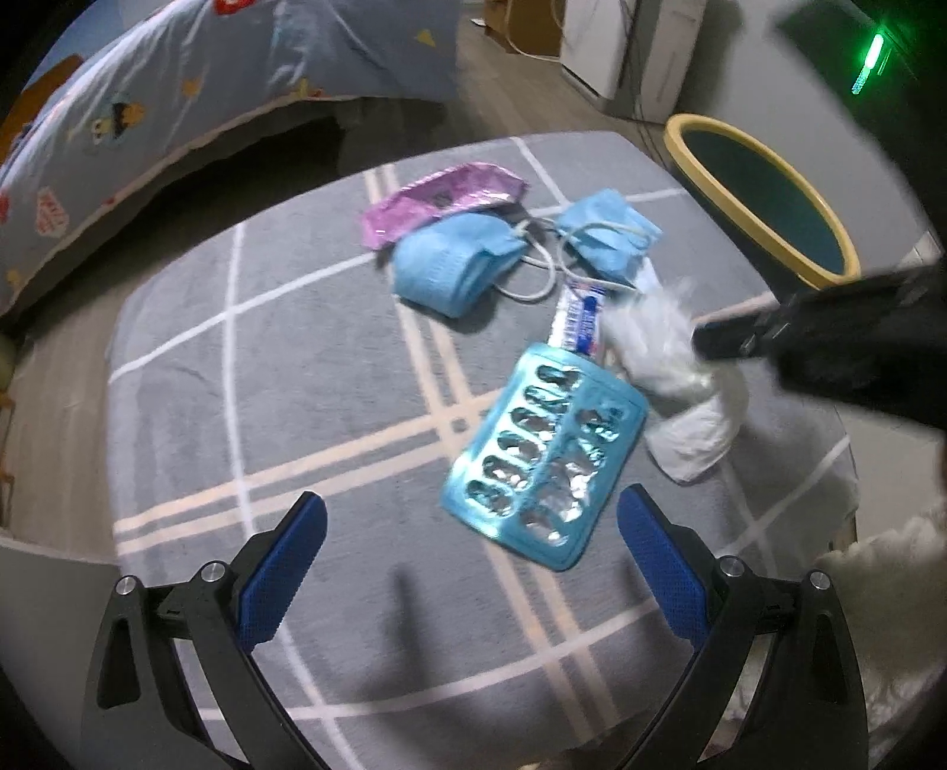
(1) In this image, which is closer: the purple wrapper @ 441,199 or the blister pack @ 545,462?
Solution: the blister pack
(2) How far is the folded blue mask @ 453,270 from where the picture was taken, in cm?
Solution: ~18.2 cm
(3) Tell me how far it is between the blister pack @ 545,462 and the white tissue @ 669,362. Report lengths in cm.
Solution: ~8.5 cm
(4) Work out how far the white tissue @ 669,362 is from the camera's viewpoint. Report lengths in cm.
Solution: ~17.1 cm
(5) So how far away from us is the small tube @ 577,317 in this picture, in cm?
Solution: ~19.2 cm
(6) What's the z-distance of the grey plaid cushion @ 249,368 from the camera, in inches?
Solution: ~7.5 in
